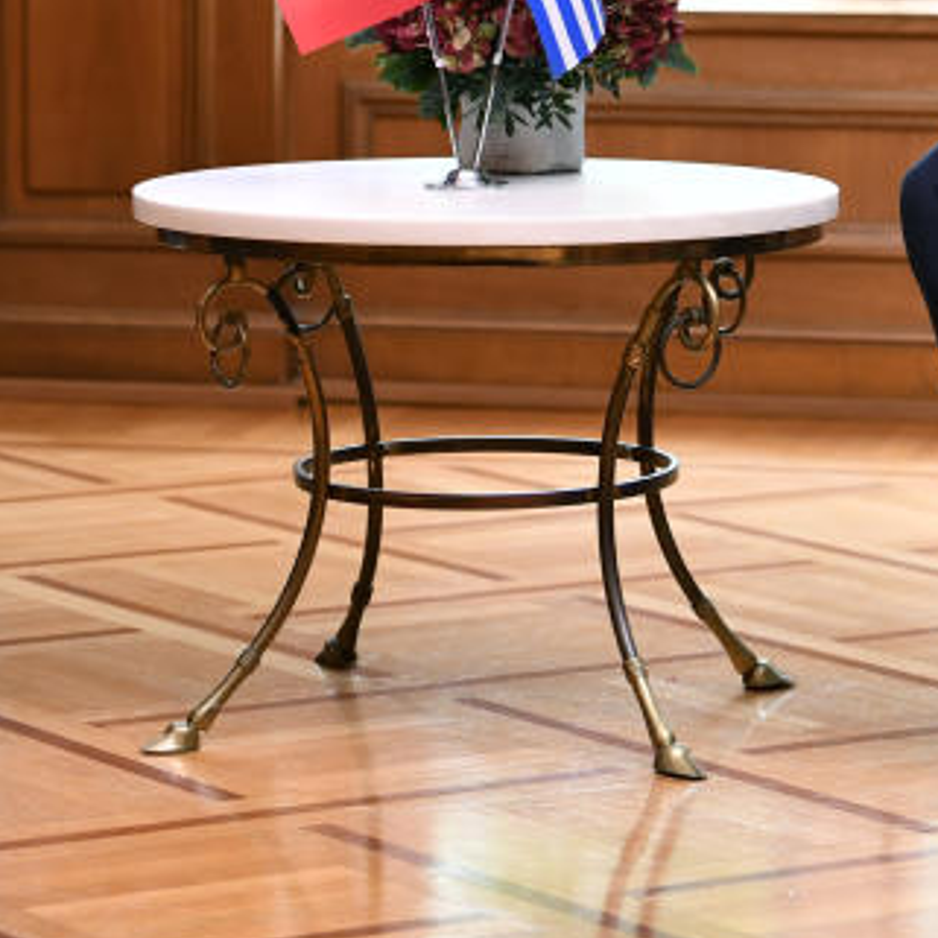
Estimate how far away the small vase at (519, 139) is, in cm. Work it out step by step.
Edge pixels: (451, 140), (585, 126)
Actual size: about 13.4 cm
Size in pixels = sqrt((585 - 451)^2 + (140 - 126)^2) = 135 px
Focal length: about 7100 px
Depth = focal length * actual size / size in pixels = 7100 * 13.4 / 135 = 704.7 cm
